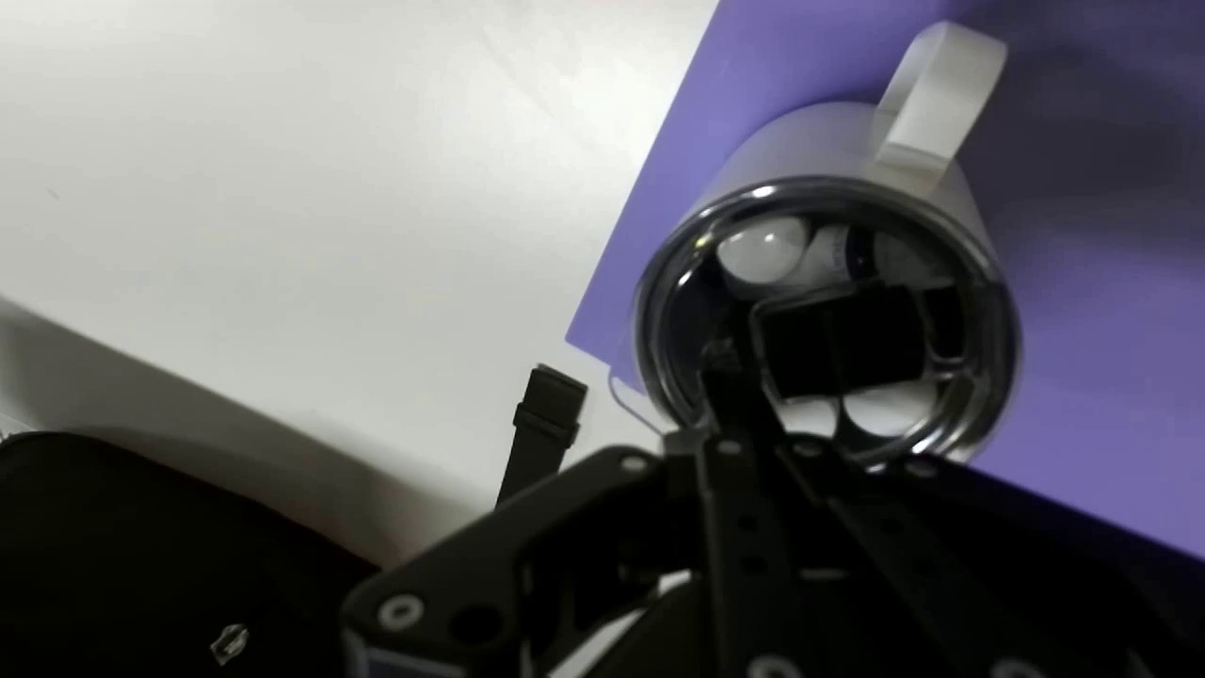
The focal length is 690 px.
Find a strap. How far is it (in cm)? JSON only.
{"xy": [550, 408], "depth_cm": 32.4}
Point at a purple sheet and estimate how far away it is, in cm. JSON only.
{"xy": [1085, 144], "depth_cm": 20.9}
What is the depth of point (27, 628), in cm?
31.8
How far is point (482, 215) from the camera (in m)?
0.291
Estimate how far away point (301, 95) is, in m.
0.293
